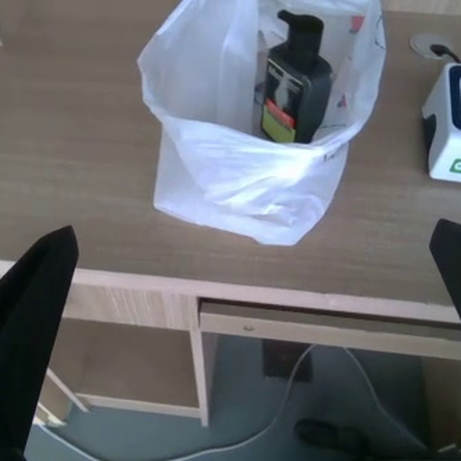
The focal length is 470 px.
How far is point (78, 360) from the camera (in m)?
0.909
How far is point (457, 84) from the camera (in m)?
0.444
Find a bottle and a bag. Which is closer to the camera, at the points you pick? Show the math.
Bottle: at (297, 71), depth ≈ 40.0 cm
Bag: at (245, 185), depth ≈ 35.7 cm
Comparison: 35.7 < 40.0
Closer to the camera: bag
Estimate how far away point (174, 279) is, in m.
0.395
